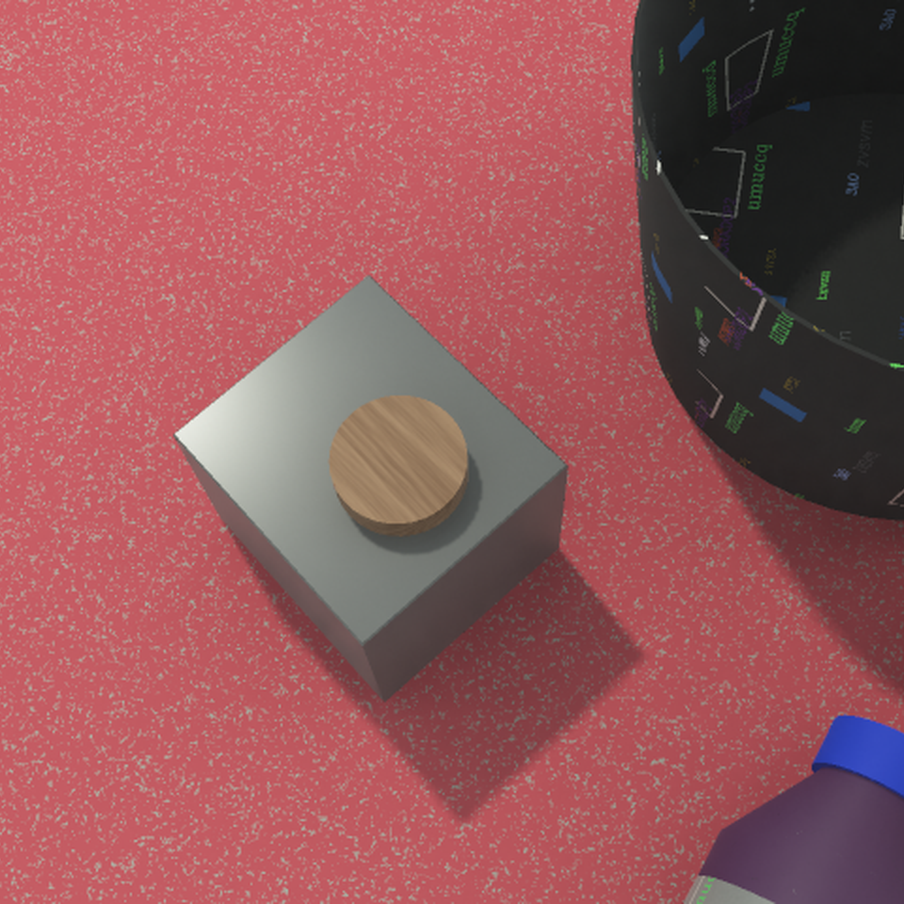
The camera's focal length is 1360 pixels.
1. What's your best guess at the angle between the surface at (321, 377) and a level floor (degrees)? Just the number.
0
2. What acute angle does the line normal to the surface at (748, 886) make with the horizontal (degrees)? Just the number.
48
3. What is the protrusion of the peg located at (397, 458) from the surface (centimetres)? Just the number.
0.9
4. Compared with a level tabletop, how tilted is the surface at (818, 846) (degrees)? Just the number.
35
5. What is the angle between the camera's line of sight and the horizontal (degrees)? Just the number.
68
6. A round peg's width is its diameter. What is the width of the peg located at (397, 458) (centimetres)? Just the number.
3.3
